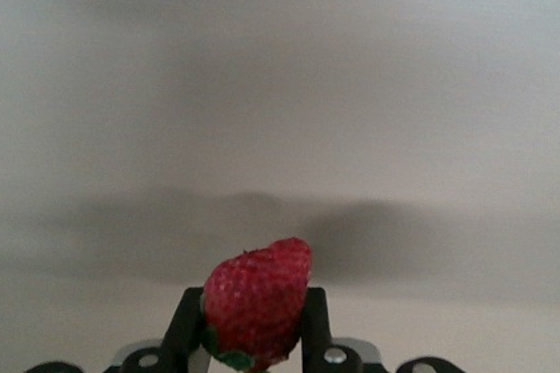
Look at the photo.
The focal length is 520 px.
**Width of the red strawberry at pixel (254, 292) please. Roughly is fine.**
3 centimetres

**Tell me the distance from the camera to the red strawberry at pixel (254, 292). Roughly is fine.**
13 centimetres

